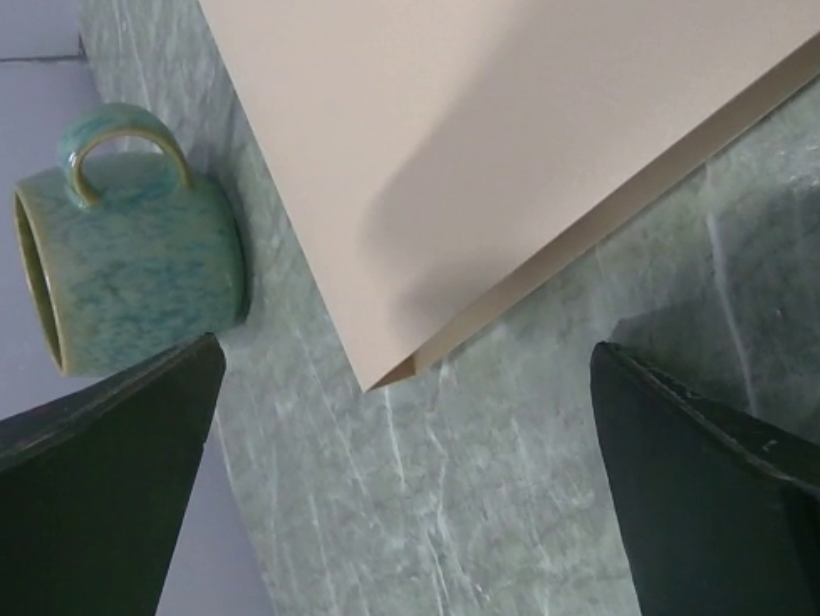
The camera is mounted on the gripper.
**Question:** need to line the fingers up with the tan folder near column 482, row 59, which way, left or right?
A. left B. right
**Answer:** B.

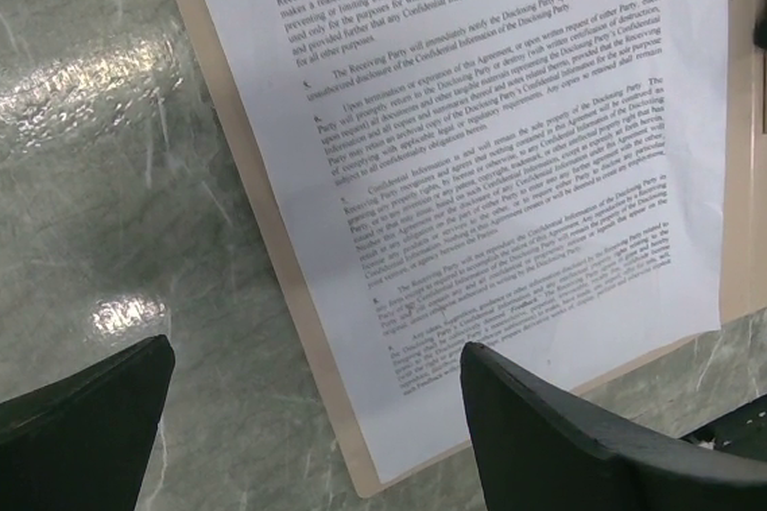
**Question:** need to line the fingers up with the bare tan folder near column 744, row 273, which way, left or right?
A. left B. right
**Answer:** B.

